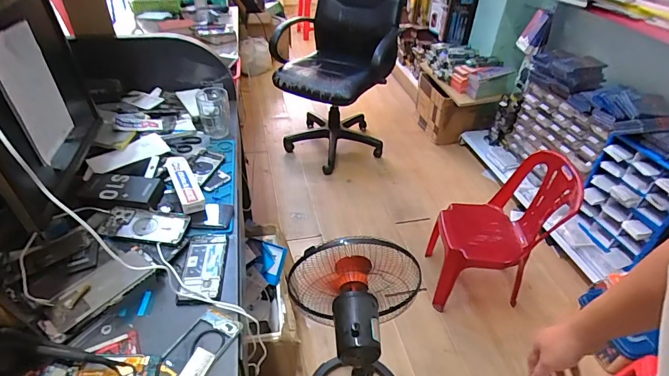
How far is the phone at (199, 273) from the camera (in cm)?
73.2
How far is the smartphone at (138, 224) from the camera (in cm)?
79.2
